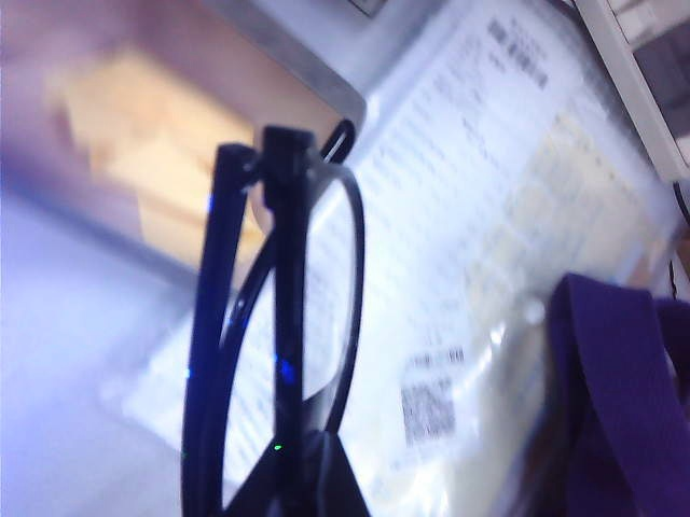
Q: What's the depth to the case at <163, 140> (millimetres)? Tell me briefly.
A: Looking through the camera, the case at <163, 140> is about 222 mm away.
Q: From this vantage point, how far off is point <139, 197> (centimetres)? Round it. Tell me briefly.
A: Point <139, 197> appears at a camera distance of 22 cm.
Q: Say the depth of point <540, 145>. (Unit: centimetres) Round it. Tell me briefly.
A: The camera sees point <540, 145> at a depth of 29 cm.
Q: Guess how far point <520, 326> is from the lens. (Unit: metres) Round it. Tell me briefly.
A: Point <520, 326> sits 0.27 m from the camera.
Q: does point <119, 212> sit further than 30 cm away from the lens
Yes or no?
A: No.
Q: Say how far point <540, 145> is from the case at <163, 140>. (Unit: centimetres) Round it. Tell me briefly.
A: The straight-line distance between point <540, 145> and the case at <163, 140> is 21 cm.
